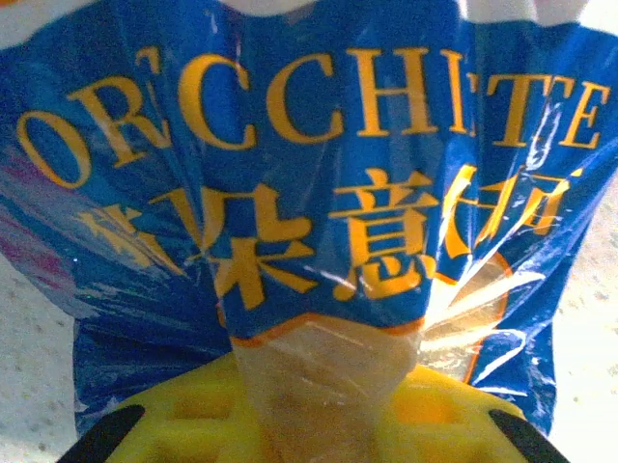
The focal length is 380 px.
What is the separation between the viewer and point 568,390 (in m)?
0.135

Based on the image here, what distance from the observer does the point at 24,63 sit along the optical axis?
0.053 m

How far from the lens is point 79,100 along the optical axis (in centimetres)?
5.5

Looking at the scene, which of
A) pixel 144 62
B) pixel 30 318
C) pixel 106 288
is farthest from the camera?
pixel 30 318

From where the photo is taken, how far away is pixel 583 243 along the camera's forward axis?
12.9 cm

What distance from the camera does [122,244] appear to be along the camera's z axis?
69mm

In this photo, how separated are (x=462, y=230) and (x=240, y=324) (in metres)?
0.041

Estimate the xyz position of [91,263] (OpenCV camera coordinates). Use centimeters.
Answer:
(-4.2, 0.6, 7.3)

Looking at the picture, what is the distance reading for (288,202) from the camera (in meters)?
0.055

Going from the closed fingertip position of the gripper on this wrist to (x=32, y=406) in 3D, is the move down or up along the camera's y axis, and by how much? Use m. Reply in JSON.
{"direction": "down", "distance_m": 0.022}

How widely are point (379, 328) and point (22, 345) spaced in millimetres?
118

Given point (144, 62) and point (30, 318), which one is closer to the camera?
point (144, 62)

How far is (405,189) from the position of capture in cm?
5.7

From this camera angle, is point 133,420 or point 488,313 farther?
point 488,313

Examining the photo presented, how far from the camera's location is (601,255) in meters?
0.131

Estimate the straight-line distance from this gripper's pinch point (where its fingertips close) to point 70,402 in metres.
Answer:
0.086

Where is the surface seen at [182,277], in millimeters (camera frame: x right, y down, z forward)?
(-25, 9, 73)

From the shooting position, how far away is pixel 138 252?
7.0 centimetres

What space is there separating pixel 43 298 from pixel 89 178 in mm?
80

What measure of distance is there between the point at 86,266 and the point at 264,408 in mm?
44

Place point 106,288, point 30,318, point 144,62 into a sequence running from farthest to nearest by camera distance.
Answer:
point 30,318
point 106,288
point 144,62

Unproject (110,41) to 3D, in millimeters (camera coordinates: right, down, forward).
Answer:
(-28, -26, 52)

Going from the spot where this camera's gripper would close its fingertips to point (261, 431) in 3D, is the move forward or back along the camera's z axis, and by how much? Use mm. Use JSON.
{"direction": "back", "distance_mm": 33}

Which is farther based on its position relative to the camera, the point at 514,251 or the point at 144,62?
the point at 514,251

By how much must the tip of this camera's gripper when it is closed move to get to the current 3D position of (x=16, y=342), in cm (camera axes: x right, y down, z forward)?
(-9.4, 0.1, 2.4)

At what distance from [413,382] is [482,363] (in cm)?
3.4

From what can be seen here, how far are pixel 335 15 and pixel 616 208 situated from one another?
131 mm
